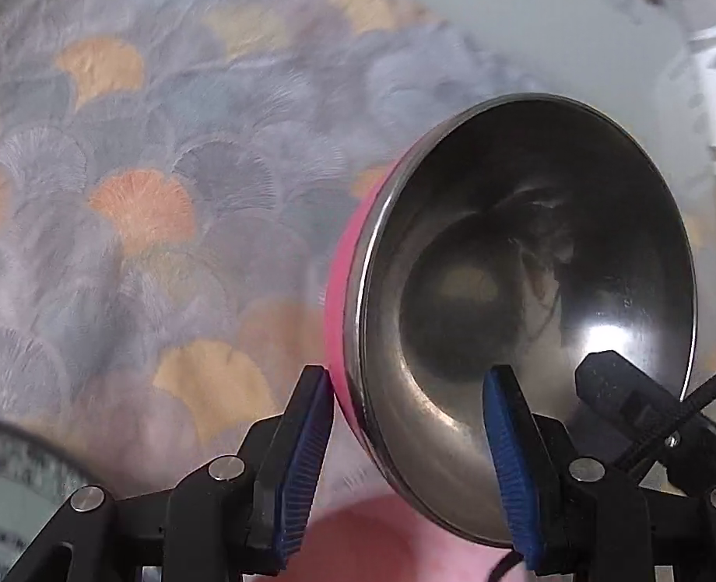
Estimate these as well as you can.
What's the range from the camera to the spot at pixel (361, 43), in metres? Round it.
0.29

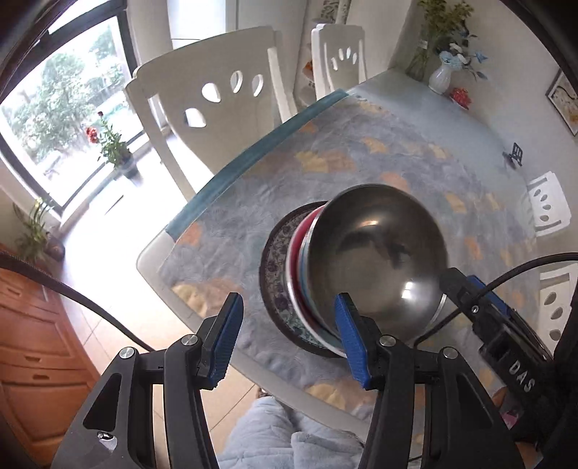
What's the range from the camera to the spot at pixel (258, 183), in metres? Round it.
0.30

